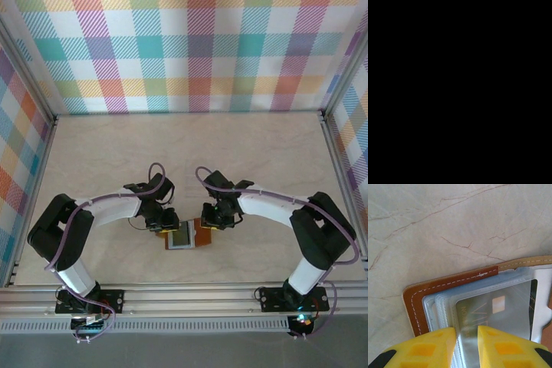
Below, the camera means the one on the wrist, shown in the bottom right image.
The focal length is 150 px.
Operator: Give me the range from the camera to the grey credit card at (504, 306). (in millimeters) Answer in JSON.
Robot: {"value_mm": 91}
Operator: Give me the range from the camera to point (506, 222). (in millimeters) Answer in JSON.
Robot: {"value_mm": 86}
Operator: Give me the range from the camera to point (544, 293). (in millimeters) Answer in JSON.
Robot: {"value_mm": 104}
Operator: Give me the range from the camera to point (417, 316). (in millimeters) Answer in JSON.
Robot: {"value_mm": 84}
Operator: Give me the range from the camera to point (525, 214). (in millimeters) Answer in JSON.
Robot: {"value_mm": 89}
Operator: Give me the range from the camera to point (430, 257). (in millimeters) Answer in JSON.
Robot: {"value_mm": 78}
